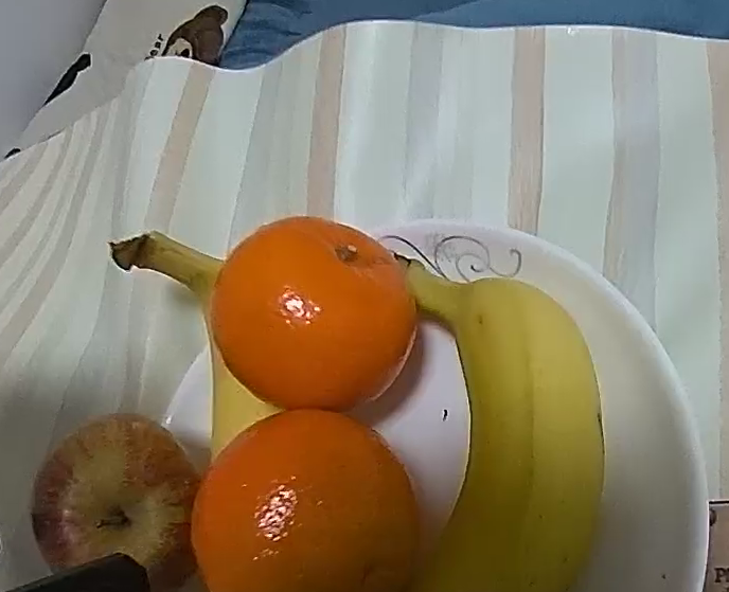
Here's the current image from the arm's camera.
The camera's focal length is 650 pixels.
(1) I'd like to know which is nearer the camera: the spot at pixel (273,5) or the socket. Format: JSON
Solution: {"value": null}
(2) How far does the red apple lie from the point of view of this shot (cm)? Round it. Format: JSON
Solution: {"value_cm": 18}
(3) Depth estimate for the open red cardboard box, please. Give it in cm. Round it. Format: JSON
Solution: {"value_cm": null}
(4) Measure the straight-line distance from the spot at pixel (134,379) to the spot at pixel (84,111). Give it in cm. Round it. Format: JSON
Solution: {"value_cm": 90}
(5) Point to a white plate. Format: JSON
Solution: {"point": [664, 414]}
